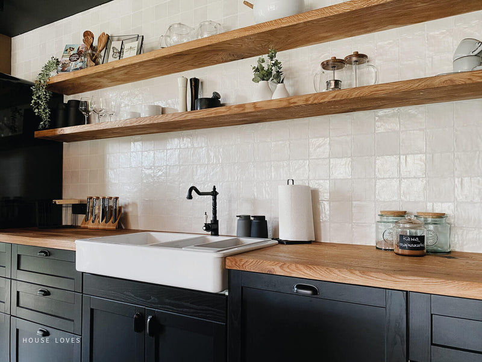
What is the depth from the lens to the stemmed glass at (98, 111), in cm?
260.7
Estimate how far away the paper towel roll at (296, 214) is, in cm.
188.8
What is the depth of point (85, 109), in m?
2.65
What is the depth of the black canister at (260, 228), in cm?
200.4
